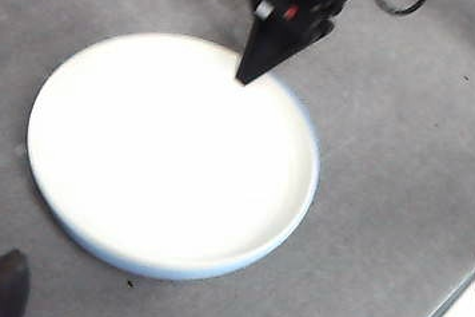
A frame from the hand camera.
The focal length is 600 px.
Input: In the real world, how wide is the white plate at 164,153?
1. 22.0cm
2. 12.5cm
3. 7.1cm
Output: 1.
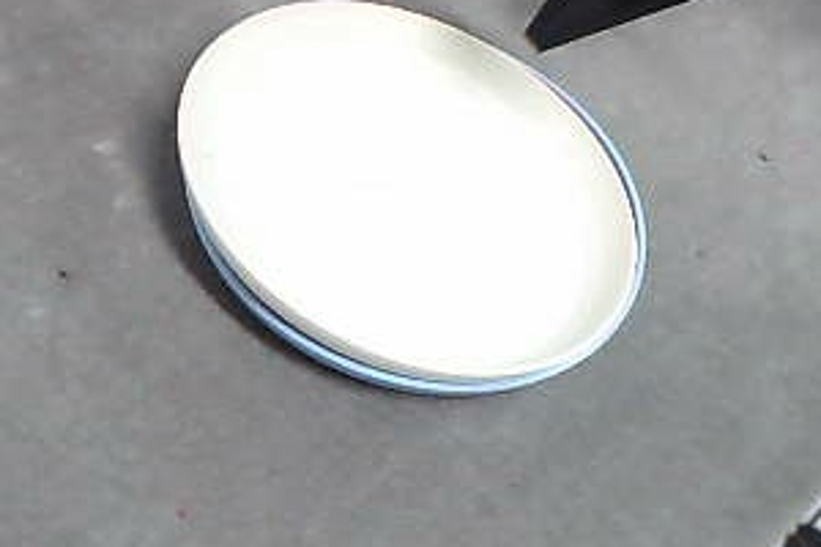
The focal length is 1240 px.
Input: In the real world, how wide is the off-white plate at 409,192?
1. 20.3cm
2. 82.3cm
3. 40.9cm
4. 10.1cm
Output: 1.
